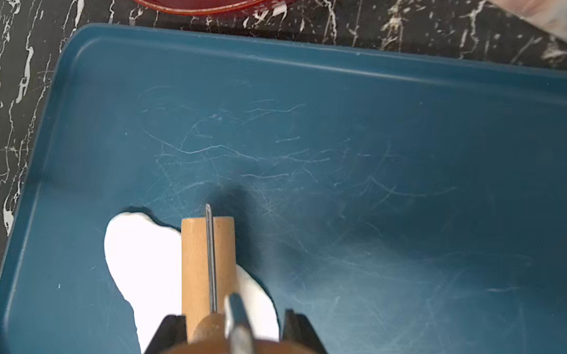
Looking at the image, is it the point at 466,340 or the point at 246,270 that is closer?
the point at 466,340

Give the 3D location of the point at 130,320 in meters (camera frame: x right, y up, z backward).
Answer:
(-0.096, -0.083, -0.219)

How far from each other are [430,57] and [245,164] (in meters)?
0.104

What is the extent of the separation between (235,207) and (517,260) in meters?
0.127

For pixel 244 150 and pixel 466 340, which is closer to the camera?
pixel 466 340

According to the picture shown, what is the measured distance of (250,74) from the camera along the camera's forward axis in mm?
199

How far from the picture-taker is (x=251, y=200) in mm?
195

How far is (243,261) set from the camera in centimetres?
19.5

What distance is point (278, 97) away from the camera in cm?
19.2

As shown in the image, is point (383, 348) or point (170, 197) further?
point (170, 197)

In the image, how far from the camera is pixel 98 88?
239 millimetres

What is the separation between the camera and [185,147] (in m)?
0.211

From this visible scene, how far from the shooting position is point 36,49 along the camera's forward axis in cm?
27.1

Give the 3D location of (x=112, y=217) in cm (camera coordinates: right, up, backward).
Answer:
(-11.6, -2.5, -22.8)

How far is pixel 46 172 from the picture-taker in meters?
0.254

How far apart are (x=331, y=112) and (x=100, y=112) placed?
6.59 inches

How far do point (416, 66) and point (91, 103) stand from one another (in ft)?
0.709

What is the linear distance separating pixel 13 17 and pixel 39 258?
0.693 ft

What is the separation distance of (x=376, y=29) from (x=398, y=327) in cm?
13.2

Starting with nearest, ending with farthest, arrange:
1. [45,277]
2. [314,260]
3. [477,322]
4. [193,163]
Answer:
[477,322]
[314,260]
[193,163]
[45,277]

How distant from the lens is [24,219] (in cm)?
25.7

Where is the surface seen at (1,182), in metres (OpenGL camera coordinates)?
(-0.245, -0.006, -0.278)

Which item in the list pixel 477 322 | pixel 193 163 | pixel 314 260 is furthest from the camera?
pixel 193 163
